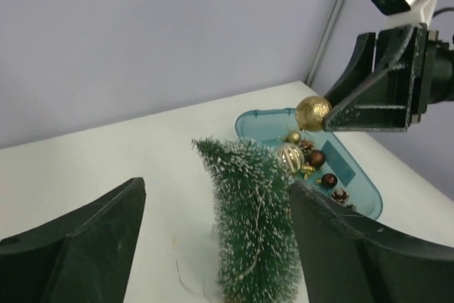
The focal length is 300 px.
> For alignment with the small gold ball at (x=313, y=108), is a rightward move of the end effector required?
yep
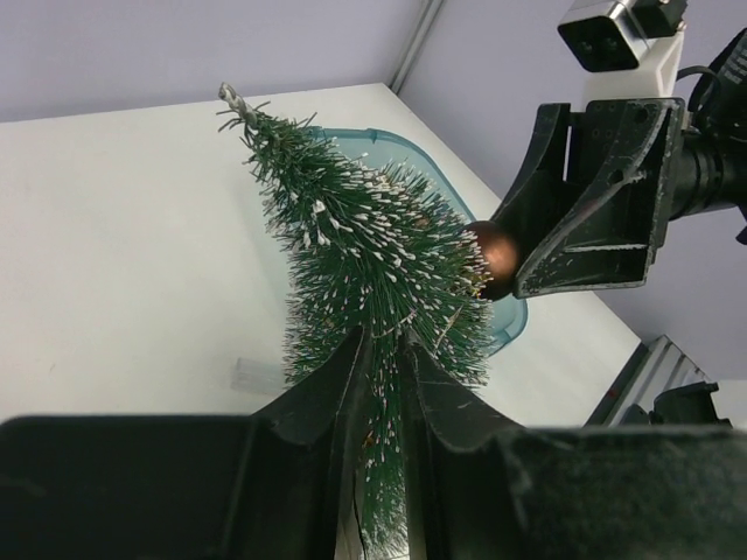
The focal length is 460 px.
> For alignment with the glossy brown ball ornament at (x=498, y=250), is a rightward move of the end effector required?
yep
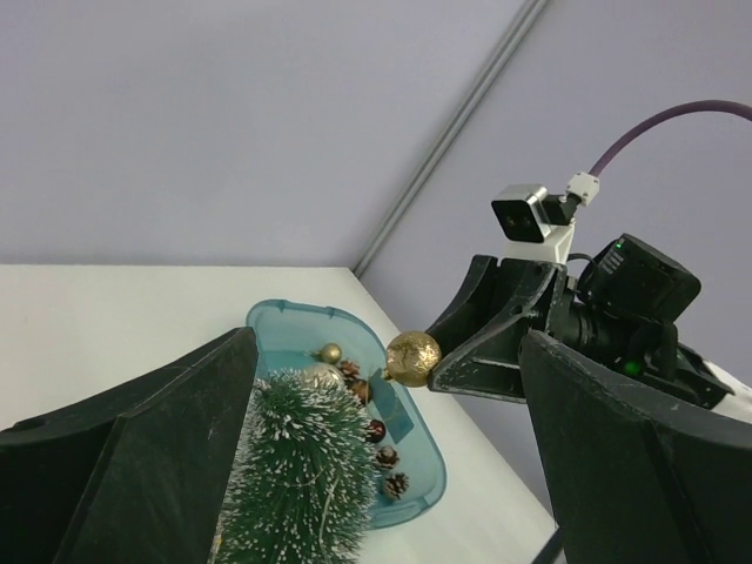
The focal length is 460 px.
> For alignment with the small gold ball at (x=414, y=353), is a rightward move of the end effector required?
yep
